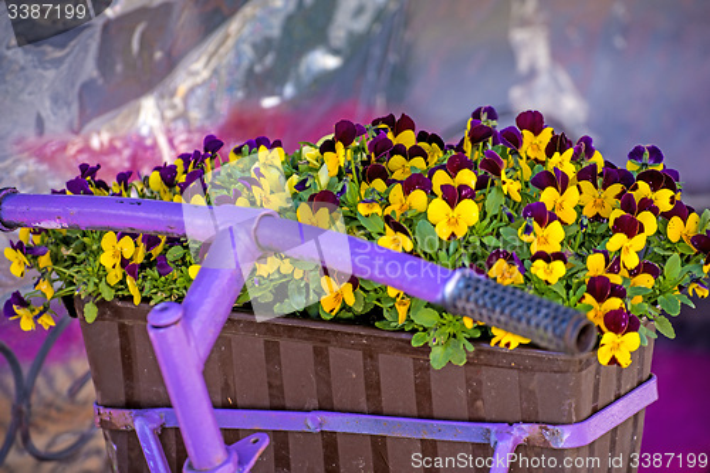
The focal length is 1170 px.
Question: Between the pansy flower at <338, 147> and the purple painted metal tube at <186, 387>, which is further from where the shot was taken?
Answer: the pansy flower

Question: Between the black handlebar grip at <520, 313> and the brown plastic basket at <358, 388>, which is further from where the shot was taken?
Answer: the brown plastic basket

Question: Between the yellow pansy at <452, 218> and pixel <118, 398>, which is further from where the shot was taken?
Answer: pixel <118, 398>

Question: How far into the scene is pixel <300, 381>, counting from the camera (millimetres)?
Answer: 1068 mm

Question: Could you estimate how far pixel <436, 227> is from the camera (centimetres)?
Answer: 99.7 cm

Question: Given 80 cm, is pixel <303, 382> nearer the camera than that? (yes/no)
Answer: no

